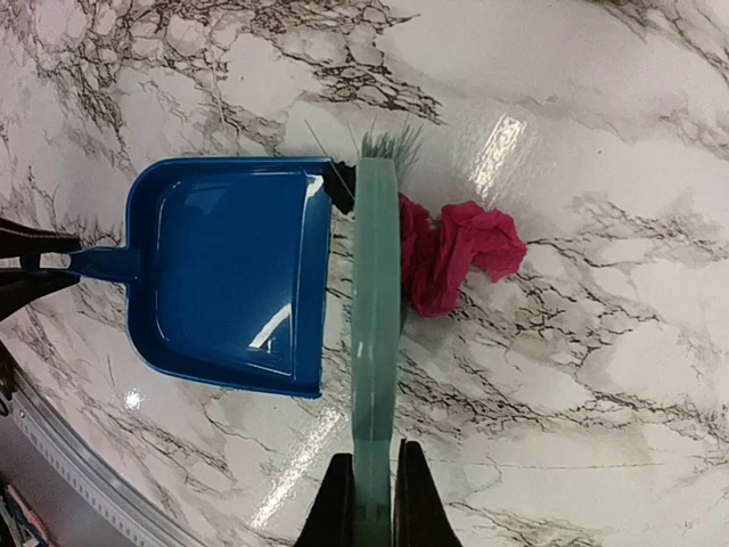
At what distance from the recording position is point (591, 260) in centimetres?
16.7

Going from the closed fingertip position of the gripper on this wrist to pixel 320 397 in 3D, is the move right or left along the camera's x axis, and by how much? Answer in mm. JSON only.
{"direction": "left", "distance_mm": 20}

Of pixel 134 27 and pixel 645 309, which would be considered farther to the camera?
pixel 134 27

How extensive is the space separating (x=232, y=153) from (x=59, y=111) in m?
0.186

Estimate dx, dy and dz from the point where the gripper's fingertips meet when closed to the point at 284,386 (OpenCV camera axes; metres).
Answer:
(-0.040, 0.013, 0.115)

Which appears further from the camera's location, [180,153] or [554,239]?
[180,153]

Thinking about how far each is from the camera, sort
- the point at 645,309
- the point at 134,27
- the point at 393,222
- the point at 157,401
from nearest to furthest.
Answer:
1. the point at 393,222
2. the point at 645,309
3. the point at 134,27
4. the point at 157,401

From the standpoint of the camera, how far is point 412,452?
7.9cm

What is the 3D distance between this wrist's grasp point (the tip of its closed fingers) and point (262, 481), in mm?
190

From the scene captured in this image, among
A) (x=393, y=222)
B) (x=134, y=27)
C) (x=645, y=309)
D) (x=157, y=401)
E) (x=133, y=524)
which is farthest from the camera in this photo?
(x=133, y=524)

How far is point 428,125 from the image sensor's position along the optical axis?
0.175 m

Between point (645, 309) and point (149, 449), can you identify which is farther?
point (149, 449)

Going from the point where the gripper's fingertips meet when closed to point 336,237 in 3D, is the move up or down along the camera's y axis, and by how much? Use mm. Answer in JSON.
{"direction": "up", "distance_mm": 68}

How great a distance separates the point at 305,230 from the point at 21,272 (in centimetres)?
16.0

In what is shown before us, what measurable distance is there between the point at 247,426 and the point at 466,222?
18.4cm

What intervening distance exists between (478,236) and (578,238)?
5.0 cm

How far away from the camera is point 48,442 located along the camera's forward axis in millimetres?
336

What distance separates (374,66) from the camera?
0.577 feet

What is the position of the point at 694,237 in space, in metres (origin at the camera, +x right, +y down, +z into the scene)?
(0.174, -0.017, 0.148)

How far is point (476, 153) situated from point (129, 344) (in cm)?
26.1

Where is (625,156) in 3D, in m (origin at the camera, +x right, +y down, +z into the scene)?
(0.130, -0.055, 0.153)

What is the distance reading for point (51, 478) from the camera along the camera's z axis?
0.359 metres

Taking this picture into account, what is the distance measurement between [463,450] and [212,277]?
0.563 ft

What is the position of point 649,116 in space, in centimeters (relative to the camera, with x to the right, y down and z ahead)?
(14.5, -7.5, 14.5)

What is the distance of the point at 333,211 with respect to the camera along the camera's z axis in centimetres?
19.5

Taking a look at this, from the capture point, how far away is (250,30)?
18.7 centimetres

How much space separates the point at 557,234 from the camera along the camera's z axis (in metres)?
0.169
